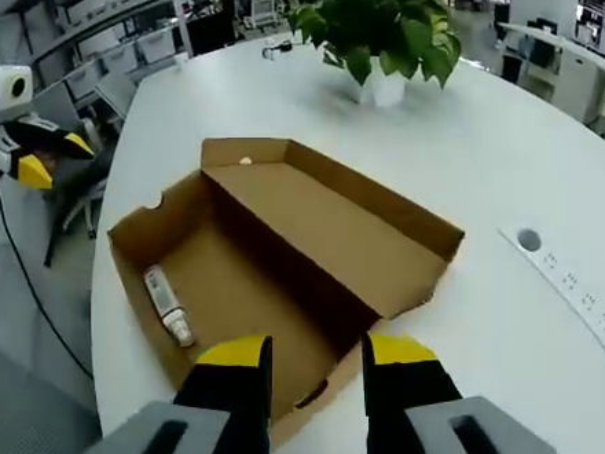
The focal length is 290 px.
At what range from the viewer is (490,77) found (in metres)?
0.71

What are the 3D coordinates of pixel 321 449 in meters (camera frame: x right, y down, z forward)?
(0.014, 0.201, 0.205)

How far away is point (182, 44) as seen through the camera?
6.144ft

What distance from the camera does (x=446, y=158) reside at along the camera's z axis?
0.45 meters

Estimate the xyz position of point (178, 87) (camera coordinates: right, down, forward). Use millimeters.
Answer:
(-494, -536, 967)

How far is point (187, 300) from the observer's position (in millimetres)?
325

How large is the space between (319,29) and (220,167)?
359 mm

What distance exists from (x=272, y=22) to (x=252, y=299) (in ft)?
17.64

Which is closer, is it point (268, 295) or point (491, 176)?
point (268, 295)

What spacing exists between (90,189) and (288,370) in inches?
87.39

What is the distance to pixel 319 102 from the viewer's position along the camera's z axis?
65.0 centimetres

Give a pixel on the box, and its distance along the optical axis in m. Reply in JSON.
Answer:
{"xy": [274, 263], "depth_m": 0.328}

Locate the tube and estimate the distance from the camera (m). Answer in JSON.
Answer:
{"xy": [168, 306], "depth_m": 0.293}

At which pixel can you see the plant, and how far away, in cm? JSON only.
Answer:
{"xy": [388, 29], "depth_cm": 42.6}

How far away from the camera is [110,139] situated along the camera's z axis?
2.07 meters

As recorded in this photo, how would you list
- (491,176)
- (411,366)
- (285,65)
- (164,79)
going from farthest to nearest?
(164,79)
(285,65)
(491,176)
(411,366)

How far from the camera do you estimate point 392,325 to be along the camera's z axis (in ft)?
0.92

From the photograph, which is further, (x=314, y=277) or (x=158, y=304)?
(x=158, y=304)

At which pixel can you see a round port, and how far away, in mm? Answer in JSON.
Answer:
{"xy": [530, 241], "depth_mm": 309}

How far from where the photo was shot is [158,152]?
1.990ft

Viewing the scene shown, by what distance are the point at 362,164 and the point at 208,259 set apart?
0.927 ft

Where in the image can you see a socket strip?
(585, 300)
